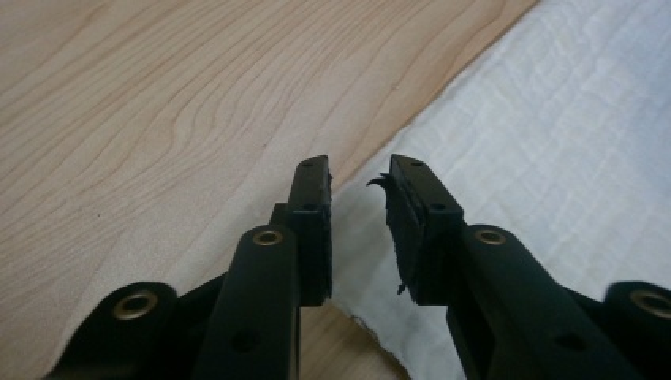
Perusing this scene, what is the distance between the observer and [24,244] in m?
0.12

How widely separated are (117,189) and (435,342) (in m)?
0.13

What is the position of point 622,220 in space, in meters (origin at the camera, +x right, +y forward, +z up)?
(0.115, 0.136, -0.012)

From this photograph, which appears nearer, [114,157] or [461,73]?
[114,157]

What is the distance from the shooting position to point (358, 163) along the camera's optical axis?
0.451 feet

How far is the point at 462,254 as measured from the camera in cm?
7.2

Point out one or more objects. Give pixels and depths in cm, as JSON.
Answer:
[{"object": "cloth", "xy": [556, 159], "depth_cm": 14.4}]

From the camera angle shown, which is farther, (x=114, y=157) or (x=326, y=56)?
(x=326, y=56)

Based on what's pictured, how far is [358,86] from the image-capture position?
15.0 cm

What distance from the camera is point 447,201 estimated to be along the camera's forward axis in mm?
80

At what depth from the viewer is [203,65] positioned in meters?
0.15

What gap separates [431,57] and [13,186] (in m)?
0.18

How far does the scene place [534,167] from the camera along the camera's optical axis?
14.2cm

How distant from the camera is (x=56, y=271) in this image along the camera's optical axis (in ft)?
0.38

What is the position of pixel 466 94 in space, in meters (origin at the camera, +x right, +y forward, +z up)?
(0.058, 0.153, 0.043)

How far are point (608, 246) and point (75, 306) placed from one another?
0.19 meters

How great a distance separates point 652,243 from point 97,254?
0.684 feet

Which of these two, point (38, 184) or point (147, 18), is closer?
point (38, 184)
